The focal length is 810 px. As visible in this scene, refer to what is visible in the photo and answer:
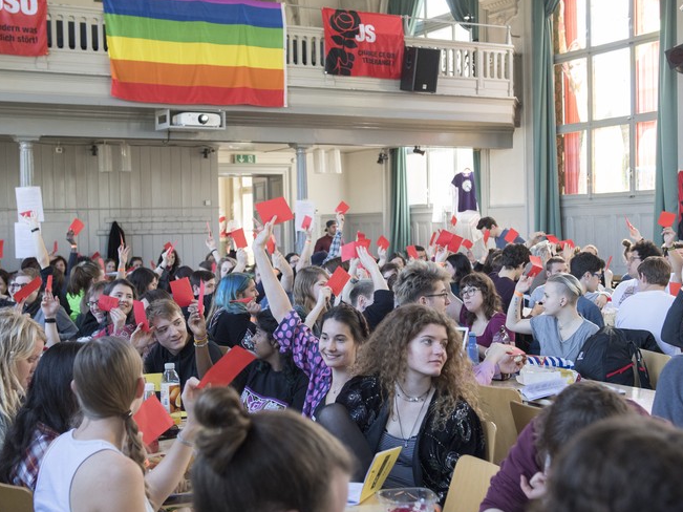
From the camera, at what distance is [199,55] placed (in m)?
10.8

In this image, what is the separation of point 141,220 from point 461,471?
1292 cm

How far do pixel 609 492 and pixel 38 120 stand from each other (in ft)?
36.4

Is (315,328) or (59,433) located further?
(315,328)

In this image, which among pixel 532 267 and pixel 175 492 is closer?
pixel 175 492

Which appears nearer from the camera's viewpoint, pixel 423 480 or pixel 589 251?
pixel 423 480

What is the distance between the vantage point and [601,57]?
41.1 feet

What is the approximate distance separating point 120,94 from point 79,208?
14.3 feet

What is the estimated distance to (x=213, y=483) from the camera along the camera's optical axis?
1280mm

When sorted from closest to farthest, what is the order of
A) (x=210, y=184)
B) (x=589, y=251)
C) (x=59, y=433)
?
(x=59, y=433) → (x=589, y=251) → (x=210, y=184)

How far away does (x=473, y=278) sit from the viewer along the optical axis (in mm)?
5267

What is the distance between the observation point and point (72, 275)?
6.74 metres

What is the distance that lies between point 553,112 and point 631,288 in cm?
686

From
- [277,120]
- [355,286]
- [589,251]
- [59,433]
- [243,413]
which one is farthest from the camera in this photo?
[277,120]

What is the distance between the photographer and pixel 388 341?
10.3ft

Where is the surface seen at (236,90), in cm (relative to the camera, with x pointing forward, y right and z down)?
(1109, -144, -227)

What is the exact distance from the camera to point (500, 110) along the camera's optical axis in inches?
514

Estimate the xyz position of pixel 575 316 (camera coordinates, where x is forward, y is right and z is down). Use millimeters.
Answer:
(4787, 1384, 357)

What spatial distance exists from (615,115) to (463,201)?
9.53 feet

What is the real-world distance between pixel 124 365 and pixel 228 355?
0.31m

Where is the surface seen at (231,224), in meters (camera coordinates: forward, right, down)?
(11.31, -1.55, -0.45)

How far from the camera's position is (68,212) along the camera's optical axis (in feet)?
46.7

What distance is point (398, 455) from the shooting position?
107 inches
